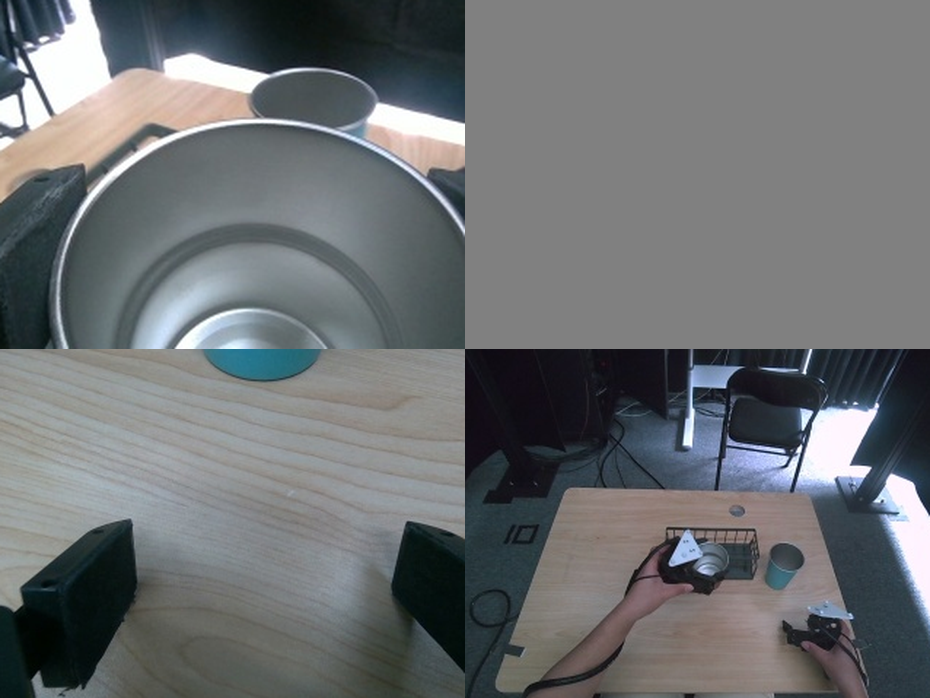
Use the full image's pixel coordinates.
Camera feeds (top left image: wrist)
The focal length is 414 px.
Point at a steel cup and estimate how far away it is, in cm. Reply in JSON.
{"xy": [268, 269], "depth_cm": 10.9}
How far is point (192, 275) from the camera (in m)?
0.105
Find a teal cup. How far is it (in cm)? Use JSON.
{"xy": [311, 97], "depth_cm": 31.5}
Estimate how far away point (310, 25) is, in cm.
125.2
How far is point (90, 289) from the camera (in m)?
0.080
